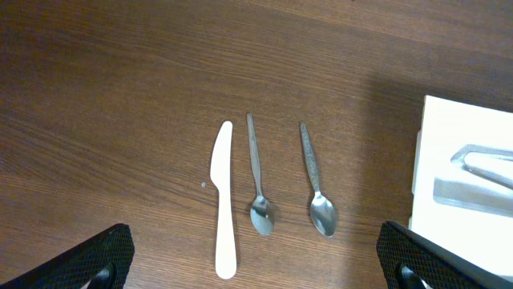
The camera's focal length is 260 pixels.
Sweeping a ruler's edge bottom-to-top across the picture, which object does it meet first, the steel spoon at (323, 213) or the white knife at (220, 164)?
The steel spoon.
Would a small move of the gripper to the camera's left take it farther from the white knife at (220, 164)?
No.
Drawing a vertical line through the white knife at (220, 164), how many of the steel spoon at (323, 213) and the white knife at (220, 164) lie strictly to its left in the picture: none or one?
None.
